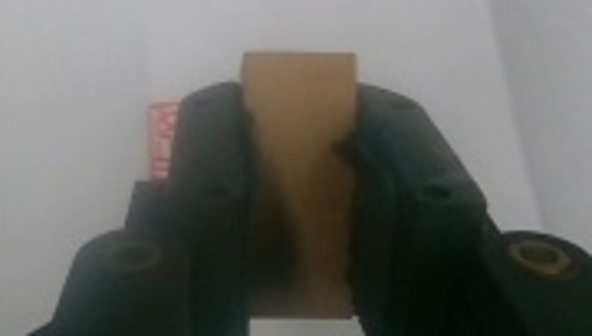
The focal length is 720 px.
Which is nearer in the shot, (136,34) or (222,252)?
(222,252)

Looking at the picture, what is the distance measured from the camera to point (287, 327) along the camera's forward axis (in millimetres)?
165

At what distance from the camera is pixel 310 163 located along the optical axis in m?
0.102

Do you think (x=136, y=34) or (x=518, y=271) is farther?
(x=136, y=34)

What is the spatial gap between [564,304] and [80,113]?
0.122m

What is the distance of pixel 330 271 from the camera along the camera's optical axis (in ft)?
0.336

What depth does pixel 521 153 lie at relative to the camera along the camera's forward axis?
0.589 feet

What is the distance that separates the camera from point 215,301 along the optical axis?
0.264 feet

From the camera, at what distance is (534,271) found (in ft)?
0.246

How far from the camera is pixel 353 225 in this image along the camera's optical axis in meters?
0.101

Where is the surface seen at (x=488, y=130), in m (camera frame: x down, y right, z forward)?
(-0.009, 0.047, 0.179)

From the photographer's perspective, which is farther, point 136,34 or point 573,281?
point 136,34

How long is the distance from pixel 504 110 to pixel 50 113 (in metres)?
0.110

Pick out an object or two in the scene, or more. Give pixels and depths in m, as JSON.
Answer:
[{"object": "small tan wooden block", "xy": [297, 176], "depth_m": 0.102}]

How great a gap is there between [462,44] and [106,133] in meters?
0.090

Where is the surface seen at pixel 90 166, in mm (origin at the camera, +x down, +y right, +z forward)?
(0, -48, 162)

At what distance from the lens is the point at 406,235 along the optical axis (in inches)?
3.22
